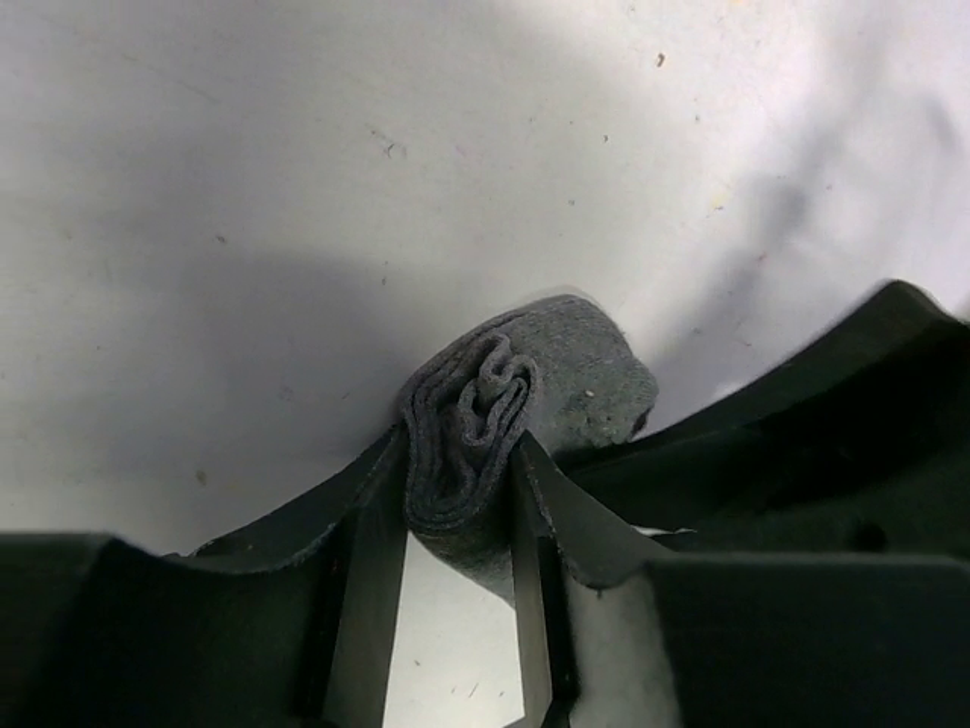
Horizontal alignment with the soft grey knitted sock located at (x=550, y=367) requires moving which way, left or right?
right
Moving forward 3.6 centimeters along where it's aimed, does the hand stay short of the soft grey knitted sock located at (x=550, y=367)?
no
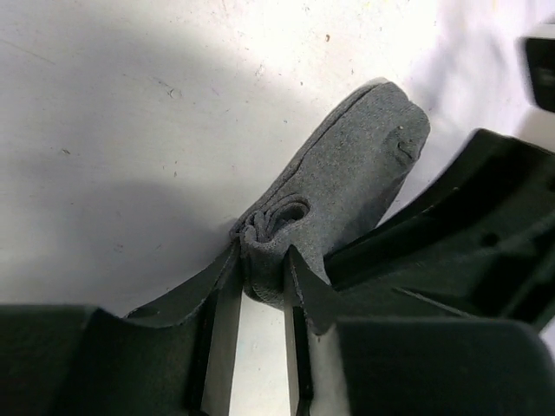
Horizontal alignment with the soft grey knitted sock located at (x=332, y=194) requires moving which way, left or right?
right
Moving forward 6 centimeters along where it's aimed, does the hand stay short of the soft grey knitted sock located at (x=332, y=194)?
no
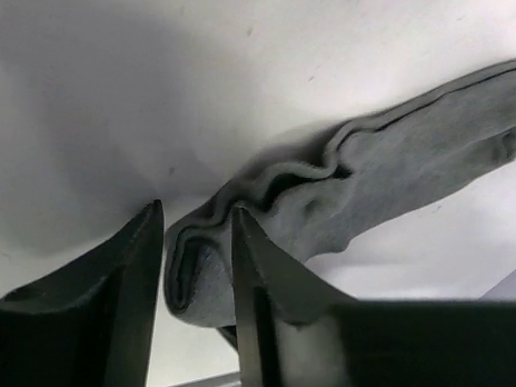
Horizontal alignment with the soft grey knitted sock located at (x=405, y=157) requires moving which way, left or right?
right
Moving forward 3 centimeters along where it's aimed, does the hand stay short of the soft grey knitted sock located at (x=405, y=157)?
yes
